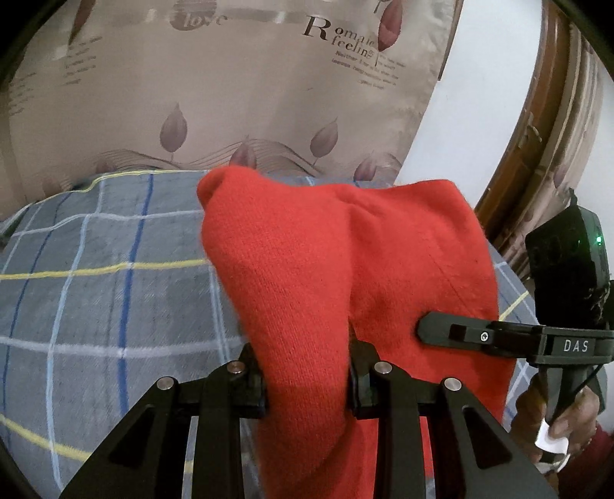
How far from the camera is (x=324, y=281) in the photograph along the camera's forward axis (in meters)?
0.095

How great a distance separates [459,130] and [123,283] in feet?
2.569

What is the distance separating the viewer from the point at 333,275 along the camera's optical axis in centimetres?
10.0

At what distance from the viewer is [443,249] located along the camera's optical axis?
5.60 inches

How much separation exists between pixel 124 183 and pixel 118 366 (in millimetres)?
316

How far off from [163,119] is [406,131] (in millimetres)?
504

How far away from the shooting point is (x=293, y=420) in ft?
0.220

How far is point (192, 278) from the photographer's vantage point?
0.792ft

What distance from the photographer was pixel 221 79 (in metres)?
0.281

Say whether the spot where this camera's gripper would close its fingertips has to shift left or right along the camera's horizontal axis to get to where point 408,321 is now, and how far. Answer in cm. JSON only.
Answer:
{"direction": "right", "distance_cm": 5.9}

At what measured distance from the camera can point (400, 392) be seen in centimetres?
6.4

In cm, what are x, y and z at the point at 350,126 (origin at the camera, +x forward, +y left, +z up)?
(40.3, -8.2, 25.8)

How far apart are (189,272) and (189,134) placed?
267 millimetres

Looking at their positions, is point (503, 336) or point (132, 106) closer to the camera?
point (503, 336)

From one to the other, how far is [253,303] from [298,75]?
0.381 m

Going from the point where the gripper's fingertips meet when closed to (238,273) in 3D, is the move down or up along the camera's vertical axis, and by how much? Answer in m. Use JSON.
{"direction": "up", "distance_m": 0.029}

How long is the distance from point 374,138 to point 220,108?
12.48 inches

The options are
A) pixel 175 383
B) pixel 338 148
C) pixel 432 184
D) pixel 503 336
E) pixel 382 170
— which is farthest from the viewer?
pixel 382 170

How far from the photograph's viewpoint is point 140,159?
0.326 meters

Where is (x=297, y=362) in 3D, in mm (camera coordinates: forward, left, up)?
(74, 3, -35)

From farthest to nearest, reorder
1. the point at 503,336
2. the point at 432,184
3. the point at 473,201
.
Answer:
the point at 473,201, the point at 432,184, the point at 503,336

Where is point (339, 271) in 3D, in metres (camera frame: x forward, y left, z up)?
(0.105, -0.014, -0.005)

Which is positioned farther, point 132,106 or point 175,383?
point 132,106

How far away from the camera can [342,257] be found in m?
0.114

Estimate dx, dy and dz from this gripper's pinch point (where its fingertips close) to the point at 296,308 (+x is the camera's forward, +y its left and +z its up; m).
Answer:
(-0.047, 0.004, 0.017)

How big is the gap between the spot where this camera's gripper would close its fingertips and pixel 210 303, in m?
0.140
